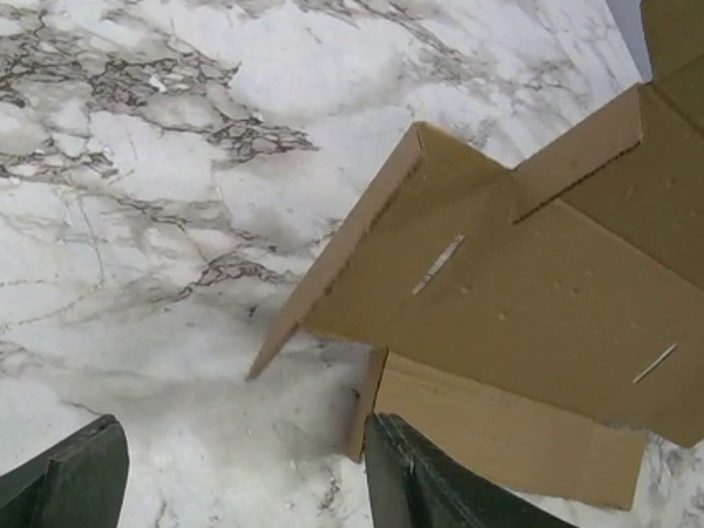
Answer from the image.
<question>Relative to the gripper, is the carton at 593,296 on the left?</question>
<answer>no</answer>
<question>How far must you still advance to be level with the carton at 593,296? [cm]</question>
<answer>10.7</answer>
